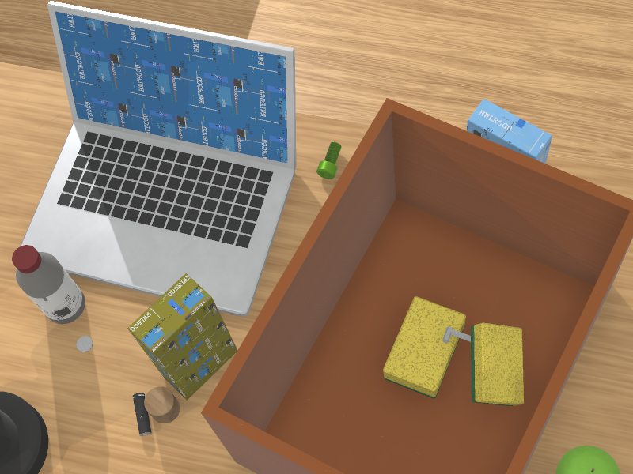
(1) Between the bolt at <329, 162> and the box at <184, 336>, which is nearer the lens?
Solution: The box
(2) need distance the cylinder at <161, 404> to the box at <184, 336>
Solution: Roughly 0.14 m
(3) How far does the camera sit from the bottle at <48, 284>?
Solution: Roughly 1.25 m
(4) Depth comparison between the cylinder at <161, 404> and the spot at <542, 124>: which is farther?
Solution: The spot at <542, 124>
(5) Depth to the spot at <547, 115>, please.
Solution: Roughly 2.20 m
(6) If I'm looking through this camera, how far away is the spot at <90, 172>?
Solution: Roughly 1.42 m
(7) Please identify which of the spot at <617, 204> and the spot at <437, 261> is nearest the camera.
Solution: The spot at <617, 204>
